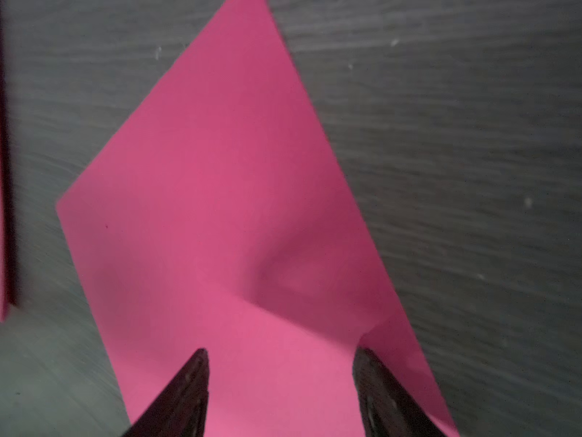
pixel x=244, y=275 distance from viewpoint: 114 mm
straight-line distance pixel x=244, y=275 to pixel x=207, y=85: 81 mm
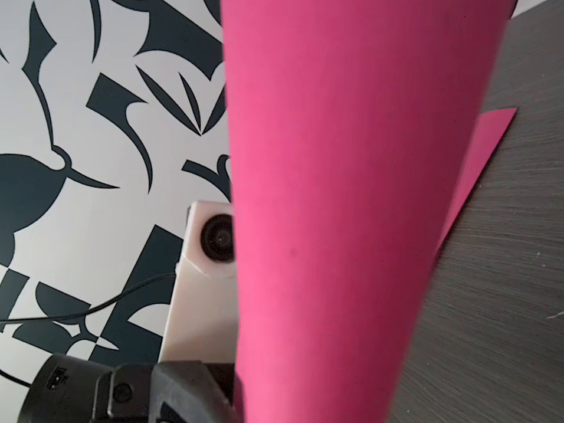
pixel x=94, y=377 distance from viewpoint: 226 mm
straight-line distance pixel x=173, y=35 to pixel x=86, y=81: 153 mm
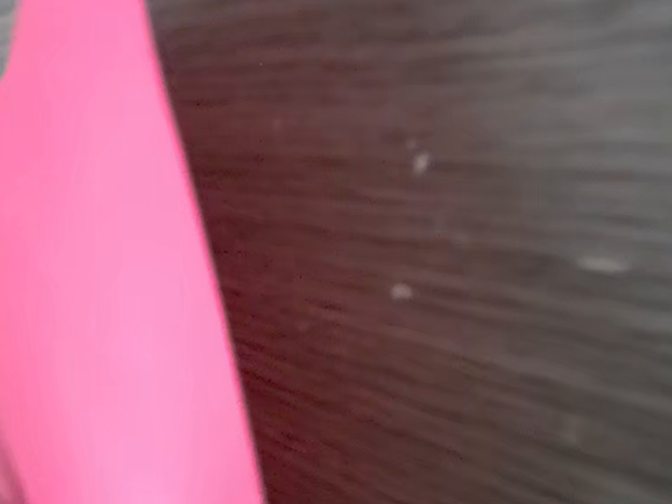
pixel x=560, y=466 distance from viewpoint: 66 mm
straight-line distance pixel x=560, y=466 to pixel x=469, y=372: 13 mm
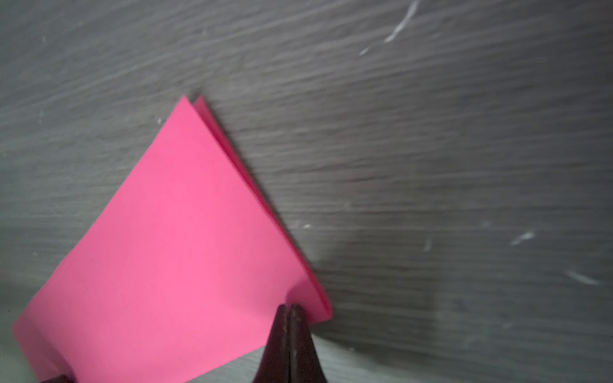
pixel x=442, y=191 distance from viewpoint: 70 mm
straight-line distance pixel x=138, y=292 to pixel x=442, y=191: 162 mm
